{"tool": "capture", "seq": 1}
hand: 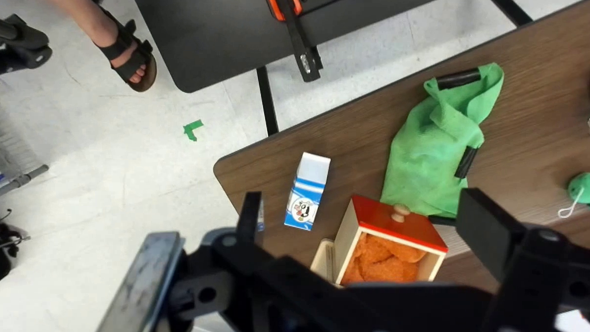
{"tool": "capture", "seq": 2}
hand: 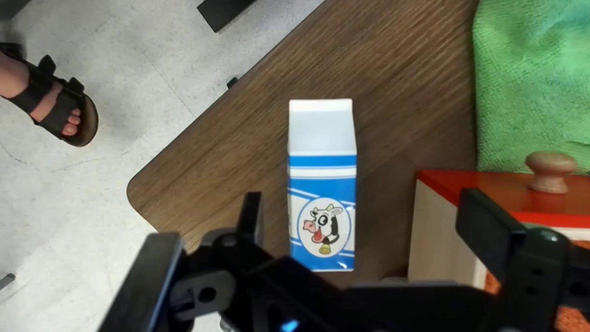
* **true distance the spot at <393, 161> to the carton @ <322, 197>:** 72 mm
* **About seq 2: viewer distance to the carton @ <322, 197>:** 205 mm
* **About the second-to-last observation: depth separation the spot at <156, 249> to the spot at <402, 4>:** 287 mm
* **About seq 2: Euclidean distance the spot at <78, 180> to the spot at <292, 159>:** 1058 mm
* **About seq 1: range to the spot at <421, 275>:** 482 mm
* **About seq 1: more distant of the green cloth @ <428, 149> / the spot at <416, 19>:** The spot at <416, 19>
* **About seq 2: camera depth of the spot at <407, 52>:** 228 mm
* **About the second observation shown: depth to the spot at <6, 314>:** 1210 mm
